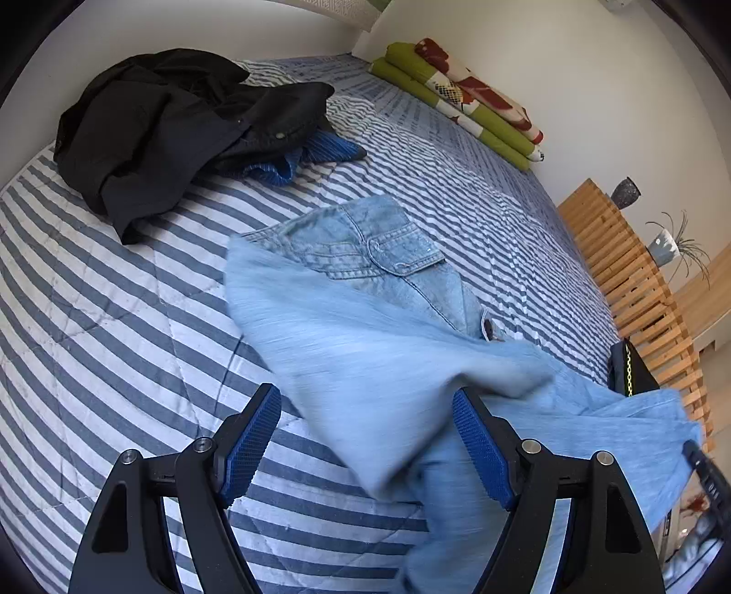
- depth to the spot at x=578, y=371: 15 in
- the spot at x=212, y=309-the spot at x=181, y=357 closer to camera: the spot at x=181, y=357
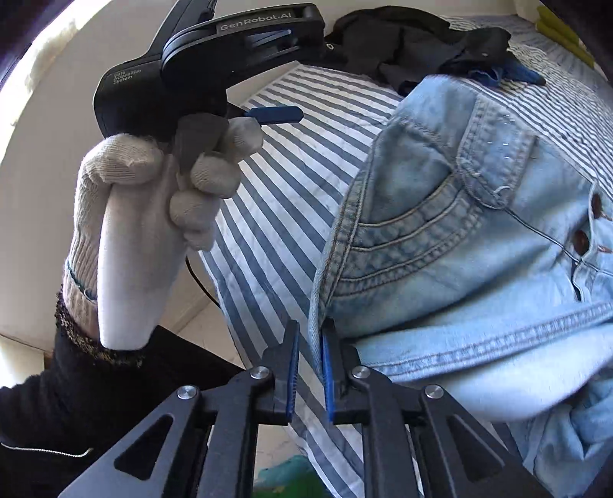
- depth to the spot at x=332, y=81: 13 in
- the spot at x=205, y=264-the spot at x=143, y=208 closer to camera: the spot at x=143, y=208
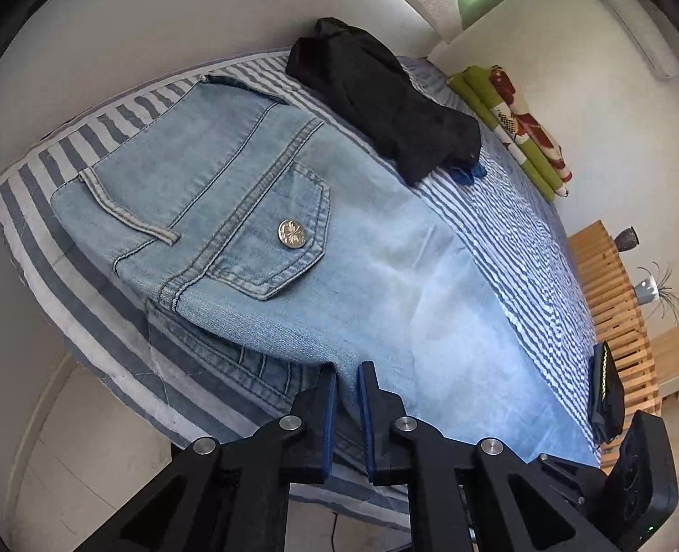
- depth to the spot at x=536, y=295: 18 in
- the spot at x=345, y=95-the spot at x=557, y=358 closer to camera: the spot at x=345, y=95
